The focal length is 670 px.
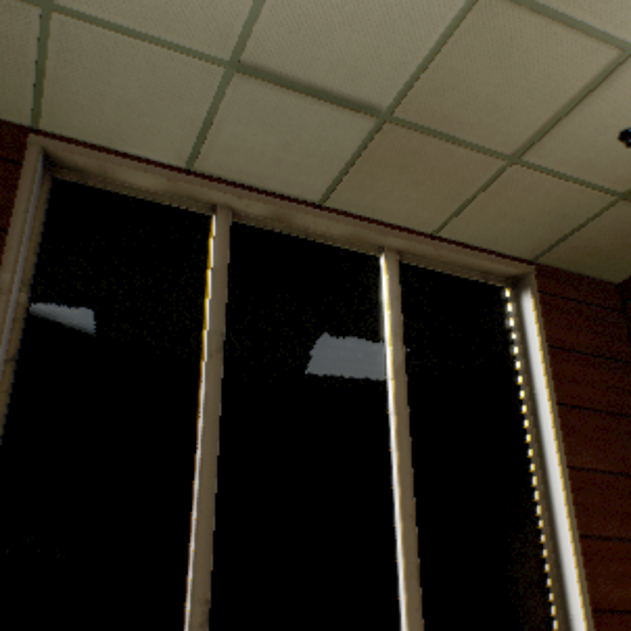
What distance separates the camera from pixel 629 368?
577 cm

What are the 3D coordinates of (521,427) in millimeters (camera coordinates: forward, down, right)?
(5211, 883, 1602)

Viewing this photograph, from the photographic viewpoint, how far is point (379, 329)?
5036mm

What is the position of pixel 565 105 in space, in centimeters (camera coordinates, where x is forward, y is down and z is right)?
(419, -128, 153)

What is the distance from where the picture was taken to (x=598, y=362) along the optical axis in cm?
563

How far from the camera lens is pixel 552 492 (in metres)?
4.94

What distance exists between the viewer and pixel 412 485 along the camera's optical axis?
451cm

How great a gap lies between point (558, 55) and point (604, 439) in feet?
9.78

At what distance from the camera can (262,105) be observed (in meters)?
4.16

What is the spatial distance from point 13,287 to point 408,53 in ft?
8.55

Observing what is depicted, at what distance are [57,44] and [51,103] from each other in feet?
1.54

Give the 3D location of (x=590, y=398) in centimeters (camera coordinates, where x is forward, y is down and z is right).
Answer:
(541, 68, 221)

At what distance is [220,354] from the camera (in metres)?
4.33

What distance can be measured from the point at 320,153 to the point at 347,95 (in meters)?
0.54

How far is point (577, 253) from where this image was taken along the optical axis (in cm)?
569

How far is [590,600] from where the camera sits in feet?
15.0
